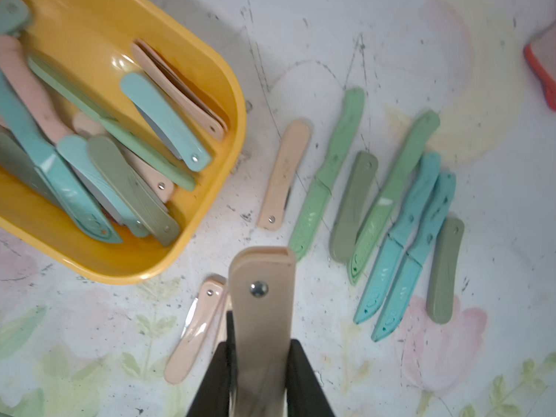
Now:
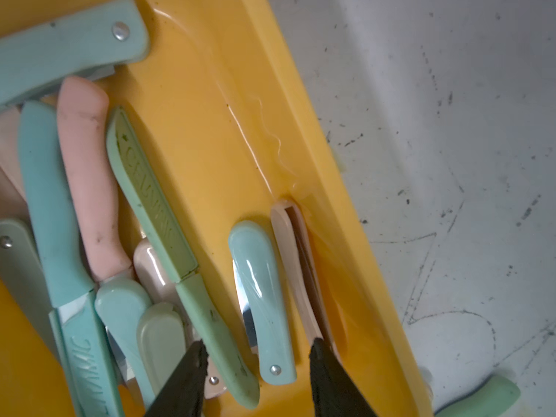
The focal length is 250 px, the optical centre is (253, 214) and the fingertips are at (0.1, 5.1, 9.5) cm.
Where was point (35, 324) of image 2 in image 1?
[31, 185]
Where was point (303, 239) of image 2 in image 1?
[155, 57]
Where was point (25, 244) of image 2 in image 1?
[8, 141]
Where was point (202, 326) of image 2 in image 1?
[126, 139]
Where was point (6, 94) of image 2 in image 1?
out of view
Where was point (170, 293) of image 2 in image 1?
[101, 132]
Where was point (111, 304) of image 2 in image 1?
[67, 147]
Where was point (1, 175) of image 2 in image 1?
out of view
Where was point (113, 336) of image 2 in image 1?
[77, 169]
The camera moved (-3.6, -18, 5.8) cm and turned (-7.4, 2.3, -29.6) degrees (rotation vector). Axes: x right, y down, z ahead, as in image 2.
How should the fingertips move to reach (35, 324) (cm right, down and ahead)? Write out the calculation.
In image 1: (31, 185)
Lens distortion: small
Corrected for the turn = (31, 185) rotated by (7.4, -2.3, 29.6) degrees = (56, 31)
Parallax in y = 31 − 324 = -293 px
Pixels from centre = 31 − 214 = -183 px
Depth = (focal length × move down − pixels from centre × move ahead) / parallax = (250 × (-18) − (-183) × 5.8) / (-293) = (-4500 − (-1061.4)) / (-293) = -3438.6 / (-293) = 11.7 cm
Right of the camera ≈ -10.3 cm
Down from the camera ≈ 4.8 cm
From the fingertips = (right, down, depth) − fingertips = (-10.3, 4.8, 11.7) − (0.1, 5.1, 9.5) = (-10.4, -0.3, 2.2) cm
Between the fingers? no
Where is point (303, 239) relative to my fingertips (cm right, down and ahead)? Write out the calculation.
In image 1: (155, 57)
Lens distortion: small
Corrected for the turn = (155, 57) rotated by (7.4, -2.3, 29.6) degrees = (243, -29)
Parallax in y = -29 − 239 = -268 px
Pixels from centre = -29 − 214 = -243 px
Depth = (focal length × move down − pixels from centre × move ahead) / parallax = (250 × (-18) − (-243) × 5.8) / (-268) = (-4500 − (-1409.4)) / (-268) = -3090.6 / (-268) = 11.5 cm
Right of the camera = (x − centre x) × depth / focal length = (303 − 253) × 11.5 / 250 = 2.3 cm
Down from the camera = (y − centre y) × depth / focal length = (239 − 214) × 11.5 / 250 = 1.1 cm
From the fingertips = (right, down, depth) − fingertips = (2.3, 1.1, 11.5) − (0.1, 5.1, 9.5) = (2.2, -4.0, 2.0) cm
Between the fingers? no
